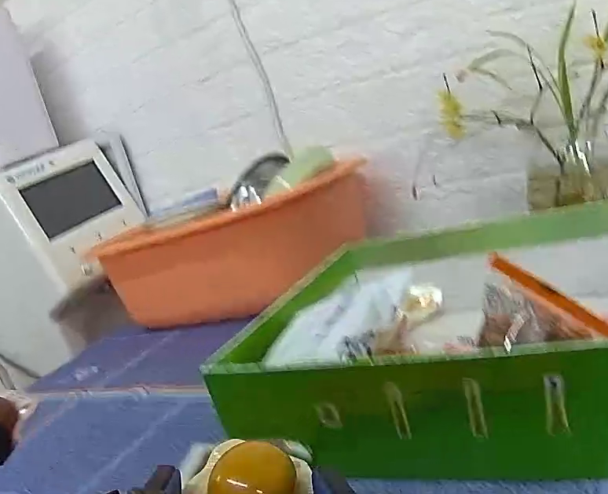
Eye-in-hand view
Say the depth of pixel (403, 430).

The distance between the camera and pixel (403, 430) comes out to 26.2 cm.

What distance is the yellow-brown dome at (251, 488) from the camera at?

The depth of the yellow-brown dome at (251, 488) is 11.8 cm.

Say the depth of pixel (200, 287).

Pixel (200, 287) sits 62.0 cm from the camera.

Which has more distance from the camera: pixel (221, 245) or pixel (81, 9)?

Of pixel (81, 9) and pixel (221, 245), the camera is farther from pixel (81, 9).

